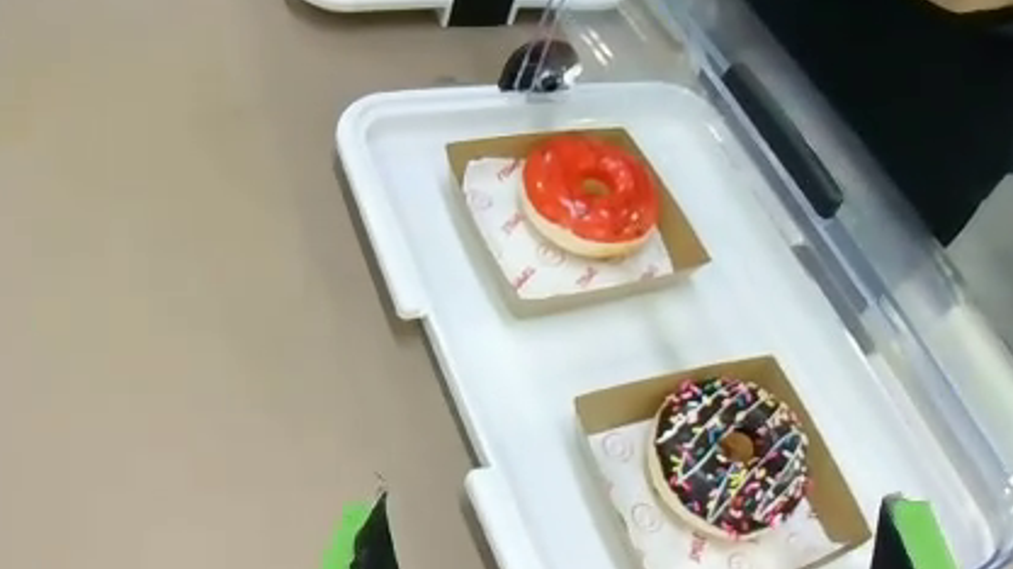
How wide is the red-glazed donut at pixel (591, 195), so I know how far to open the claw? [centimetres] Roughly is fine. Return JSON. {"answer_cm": 9}
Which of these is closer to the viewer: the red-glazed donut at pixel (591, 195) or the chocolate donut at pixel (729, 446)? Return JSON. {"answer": "chocolate donut"}
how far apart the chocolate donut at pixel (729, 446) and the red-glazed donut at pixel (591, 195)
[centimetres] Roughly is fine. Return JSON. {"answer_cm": 19}
